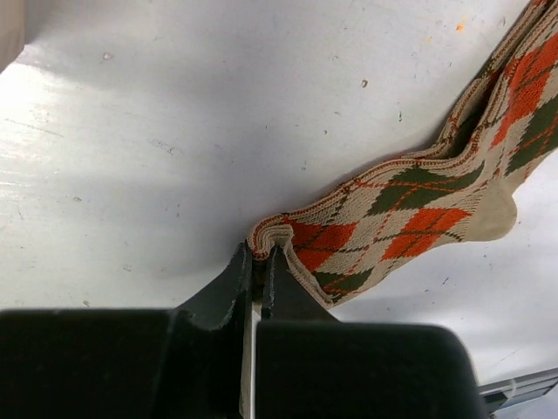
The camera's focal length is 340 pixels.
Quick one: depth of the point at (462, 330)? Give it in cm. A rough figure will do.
30 centimetres
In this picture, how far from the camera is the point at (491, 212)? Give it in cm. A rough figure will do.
19 centimetres
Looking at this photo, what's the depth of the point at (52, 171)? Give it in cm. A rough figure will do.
11 centimetres
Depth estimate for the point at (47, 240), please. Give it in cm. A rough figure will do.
12 centimetres
